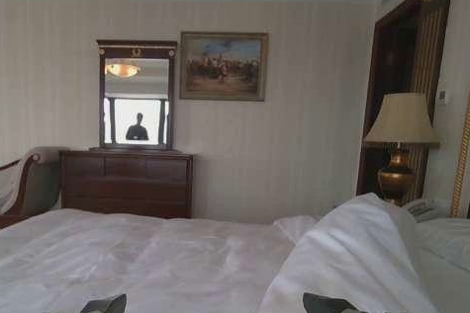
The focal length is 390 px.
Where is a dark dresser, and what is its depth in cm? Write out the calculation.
Location: (143, 183)
Edges: (61, 181), (191, 185)
Span in pixels = √((191 - 61)² + (185 - 181)²) = 130 px
True span ≈ 113.0 cm
Depth = focal length × true span / span in pixels = 390 × 113.0 / 130 = 339.0 cm
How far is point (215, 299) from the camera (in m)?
0.92
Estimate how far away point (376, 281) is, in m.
0.47
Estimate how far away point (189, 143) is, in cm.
374.9
